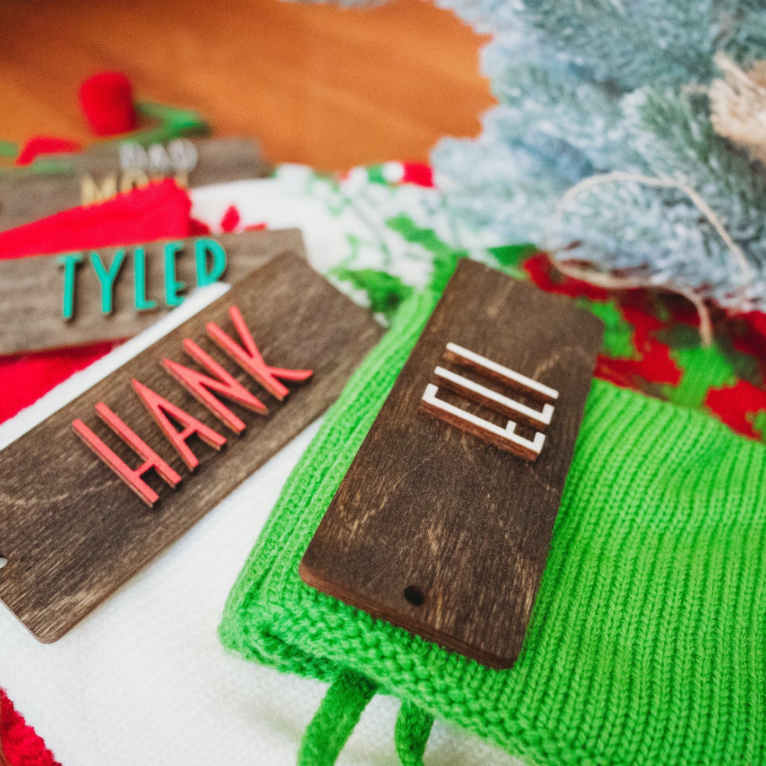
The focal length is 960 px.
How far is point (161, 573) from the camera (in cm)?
29.1
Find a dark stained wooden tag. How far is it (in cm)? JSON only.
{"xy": [465, 469], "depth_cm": 27.7}
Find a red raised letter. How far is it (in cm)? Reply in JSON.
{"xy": [120, 463], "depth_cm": 29.3}
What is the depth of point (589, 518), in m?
0.29
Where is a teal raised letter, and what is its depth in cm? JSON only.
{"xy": [69, 280], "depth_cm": 33.4}
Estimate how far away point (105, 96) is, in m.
0.44
